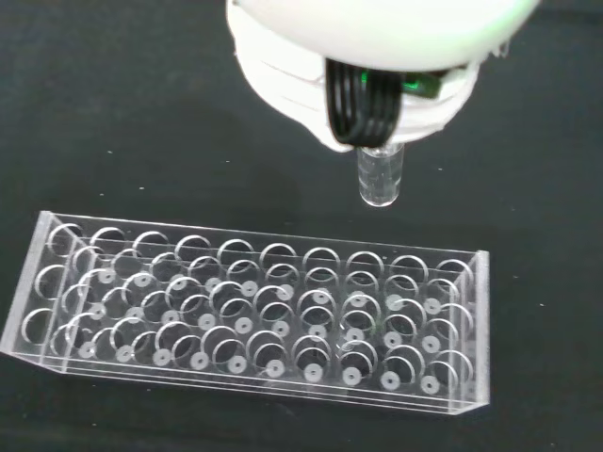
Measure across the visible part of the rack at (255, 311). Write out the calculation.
True size ~ 25.0 cm
Edges: (15, 291), (488, 335)
Size in the image = sqrt((488 - 15)**2 + (335 - 291)**2) = 475 px
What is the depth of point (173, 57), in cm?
45.4
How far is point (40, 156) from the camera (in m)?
0.423
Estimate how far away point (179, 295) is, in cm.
37.9
